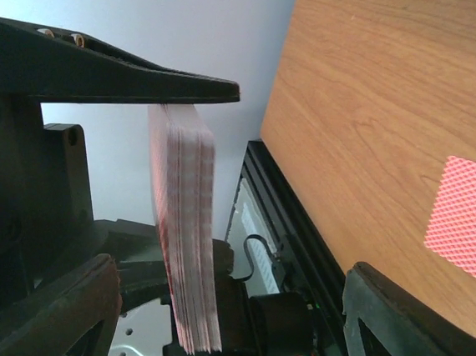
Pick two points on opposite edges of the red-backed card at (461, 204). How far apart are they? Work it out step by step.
Physical size ≈ 6.5 cm
Edge pixels: (461, 158), (461, 268)
Size in the image = 268 − 158 = 110 px
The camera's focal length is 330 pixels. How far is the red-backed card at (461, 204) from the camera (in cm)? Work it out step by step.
Distance from the camera = focal length × physical size ÷ size in the image = 330 × 6.5 ÷ 110 = 19.5 cm
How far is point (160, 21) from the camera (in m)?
0.438
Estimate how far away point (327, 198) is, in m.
0.327
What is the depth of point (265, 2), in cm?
45.3
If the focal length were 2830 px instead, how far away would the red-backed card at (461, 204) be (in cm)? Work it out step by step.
Distance from the camera = focal length × physical size ÷ size in the image = 2830 × 6.5 ÷ 110 = 167.2 cm
